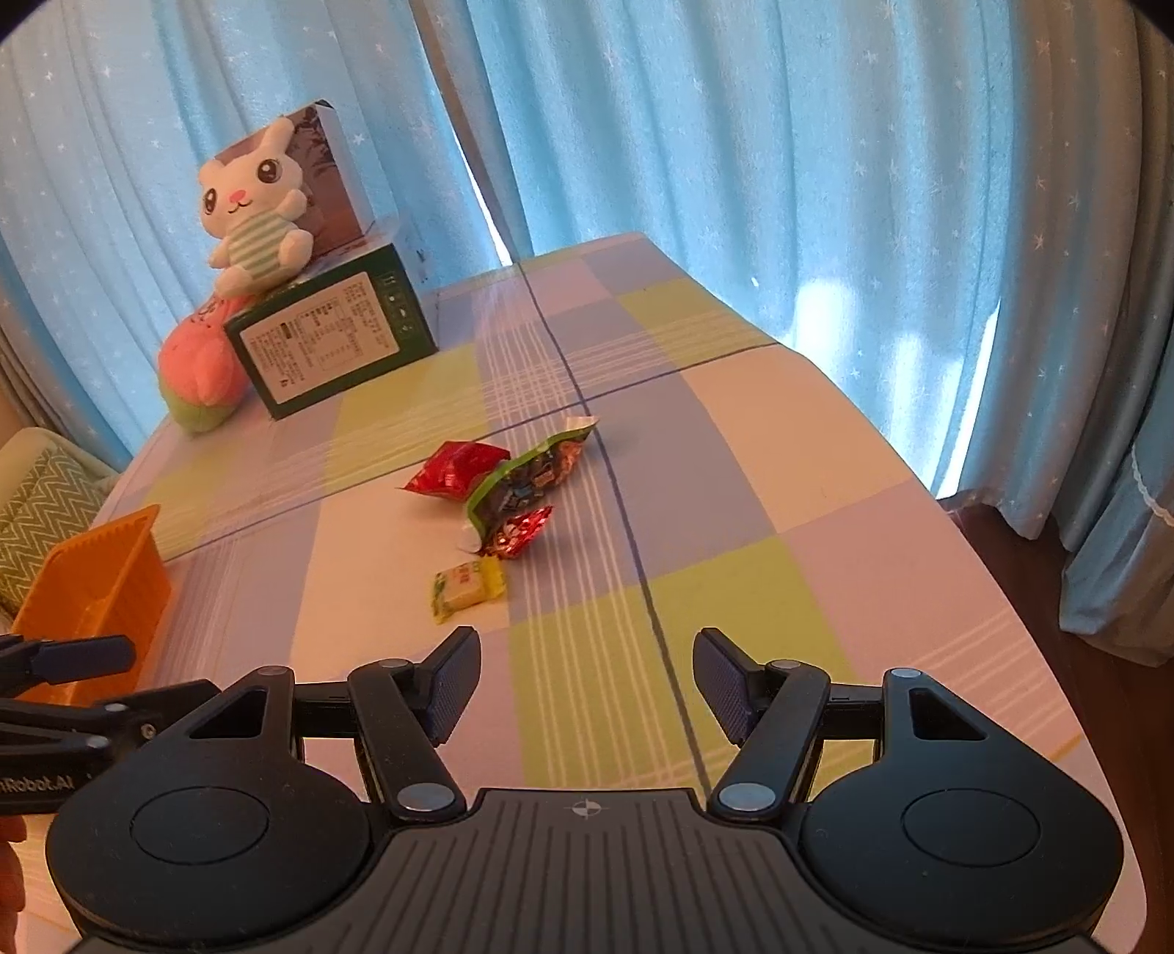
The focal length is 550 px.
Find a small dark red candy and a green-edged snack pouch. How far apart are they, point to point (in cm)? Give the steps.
Small dark red candy: pixel (511, 538), depth ≈ 29.1 cm
Green-edged snack pouch: pixel (519, 481), depth ≈ 32.5 cm
Offset across the image ≈ 3.2 cm
Depth offset = 32.5 − 29.1 = 3.4 cm
Straight-line distance = √(offset across the image² + depth offset²) = √(3.2² + 3.4²) = 4.7 cm
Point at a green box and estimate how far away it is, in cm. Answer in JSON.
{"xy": [348, 323], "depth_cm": 49.4}
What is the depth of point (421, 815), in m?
0.054
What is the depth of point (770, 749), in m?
0.067
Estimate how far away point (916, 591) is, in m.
0.236
